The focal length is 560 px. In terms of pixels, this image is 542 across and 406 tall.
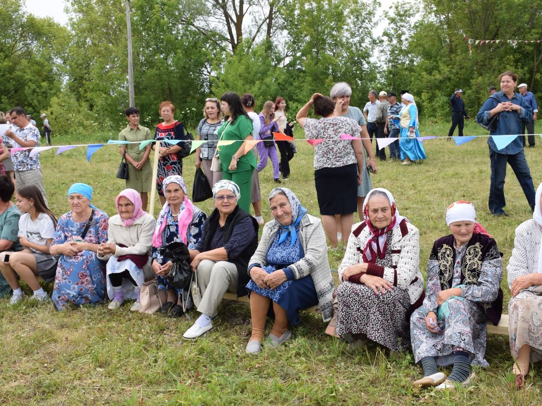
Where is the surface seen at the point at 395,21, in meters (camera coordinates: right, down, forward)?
(6.98, -10.15, 31.00)

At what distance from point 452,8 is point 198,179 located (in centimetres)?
2122

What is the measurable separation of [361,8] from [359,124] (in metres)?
27.2

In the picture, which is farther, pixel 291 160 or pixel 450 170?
pixel 291 160

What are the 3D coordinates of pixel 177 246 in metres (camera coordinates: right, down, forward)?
(-0.81, 0.38, 4.84)

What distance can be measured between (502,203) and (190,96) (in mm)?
28261

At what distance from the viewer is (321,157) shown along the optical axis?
19.1ft

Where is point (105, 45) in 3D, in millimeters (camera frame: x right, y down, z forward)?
(-10719, -10204, 36553)

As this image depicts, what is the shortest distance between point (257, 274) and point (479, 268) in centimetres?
164

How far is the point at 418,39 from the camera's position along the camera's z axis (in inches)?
1104

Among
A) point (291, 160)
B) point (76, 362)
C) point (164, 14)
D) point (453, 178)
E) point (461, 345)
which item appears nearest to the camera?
point (461, 345)

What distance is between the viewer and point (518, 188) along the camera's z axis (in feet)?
29.2

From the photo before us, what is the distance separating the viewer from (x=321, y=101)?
5.81 metres

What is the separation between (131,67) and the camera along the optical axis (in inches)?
843

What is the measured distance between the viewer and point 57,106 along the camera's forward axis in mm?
37217

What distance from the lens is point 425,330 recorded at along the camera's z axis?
12.4 feet

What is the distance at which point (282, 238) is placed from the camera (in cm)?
455

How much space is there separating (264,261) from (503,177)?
404cm

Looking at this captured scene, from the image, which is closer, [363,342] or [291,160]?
[363,342]

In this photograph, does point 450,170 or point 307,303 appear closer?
point 307,303

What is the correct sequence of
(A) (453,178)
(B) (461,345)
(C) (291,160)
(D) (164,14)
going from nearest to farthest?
1. (B) (461,345)
2. (A) (453,178)
3. (C) (291,160)
4. (D) (164,14)

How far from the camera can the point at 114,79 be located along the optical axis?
3198 cm

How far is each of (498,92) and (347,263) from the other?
4.00m
